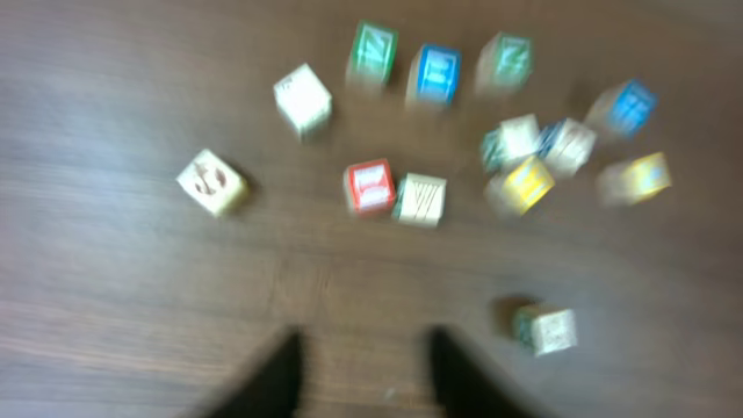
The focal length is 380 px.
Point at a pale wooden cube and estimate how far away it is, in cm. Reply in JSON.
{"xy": [422, 189], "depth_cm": 29.2}
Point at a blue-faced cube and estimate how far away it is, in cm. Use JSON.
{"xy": [618, 116], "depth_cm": 33.6}
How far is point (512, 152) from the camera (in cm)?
30.9
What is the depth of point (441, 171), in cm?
32.7
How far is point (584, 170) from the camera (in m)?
0.353
